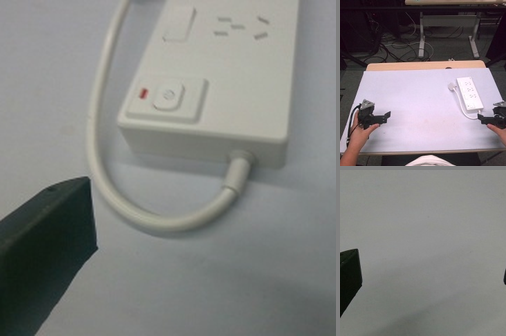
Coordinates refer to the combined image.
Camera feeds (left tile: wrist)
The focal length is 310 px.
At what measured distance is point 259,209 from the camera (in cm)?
14.6

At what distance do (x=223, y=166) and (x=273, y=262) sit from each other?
5.7 centimetres

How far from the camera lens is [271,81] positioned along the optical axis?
0.521 feet

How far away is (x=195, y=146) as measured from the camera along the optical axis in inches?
6.16

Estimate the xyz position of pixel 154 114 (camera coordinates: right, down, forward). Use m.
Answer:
(-0.006, -0.027, 0.155)

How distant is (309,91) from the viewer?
7.00 inches

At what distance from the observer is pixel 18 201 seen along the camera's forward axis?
179 mm

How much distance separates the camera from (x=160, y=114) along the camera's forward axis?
0.154 meters

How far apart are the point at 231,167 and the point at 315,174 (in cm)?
4.4

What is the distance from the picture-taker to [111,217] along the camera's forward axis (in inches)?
6.34

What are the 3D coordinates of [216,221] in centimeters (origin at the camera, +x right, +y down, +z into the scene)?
(2.4, 2.6, 14.8)

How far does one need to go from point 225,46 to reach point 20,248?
6.14 inches

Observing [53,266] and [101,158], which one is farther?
[101,158]

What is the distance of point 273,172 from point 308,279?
0.181ft

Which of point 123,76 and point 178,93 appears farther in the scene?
point 123,76

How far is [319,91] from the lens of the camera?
6.94 inches
